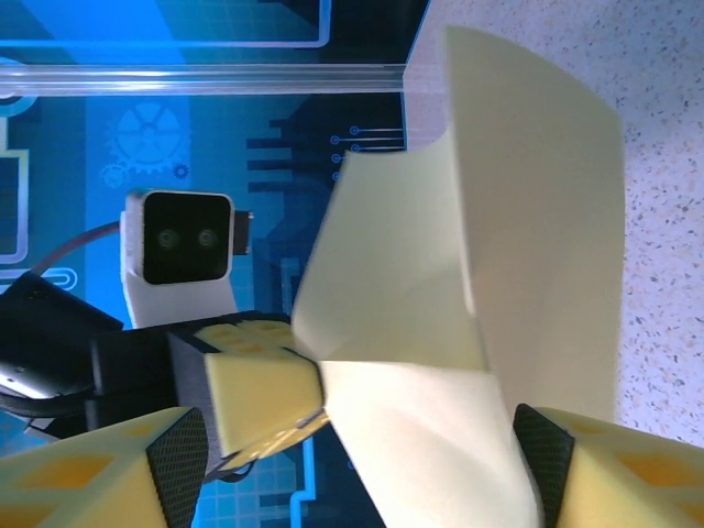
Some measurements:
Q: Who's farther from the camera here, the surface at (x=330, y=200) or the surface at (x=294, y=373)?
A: surface at (x=330, y=200)
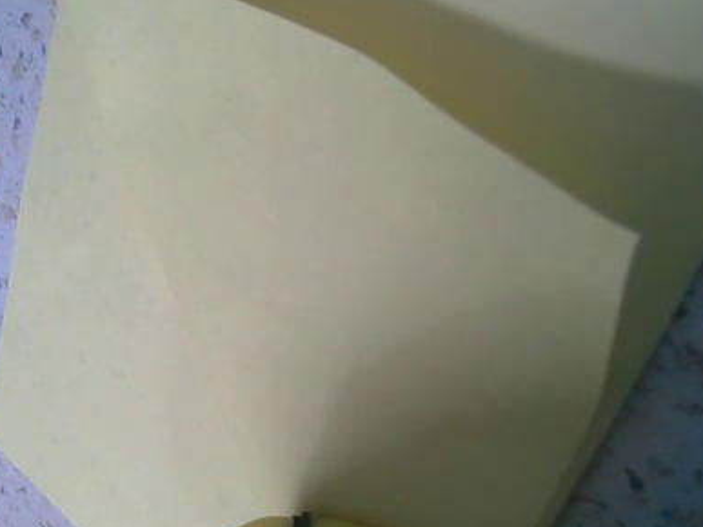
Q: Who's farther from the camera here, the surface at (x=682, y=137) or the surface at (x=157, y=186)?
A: surface at (x=157, y=186)
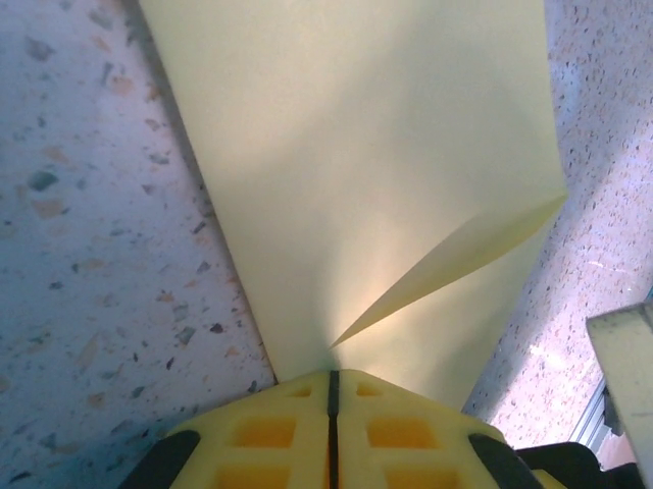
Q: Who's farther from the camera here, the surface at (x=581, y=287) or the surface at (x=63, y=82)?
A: surface at (x=581, y=287)
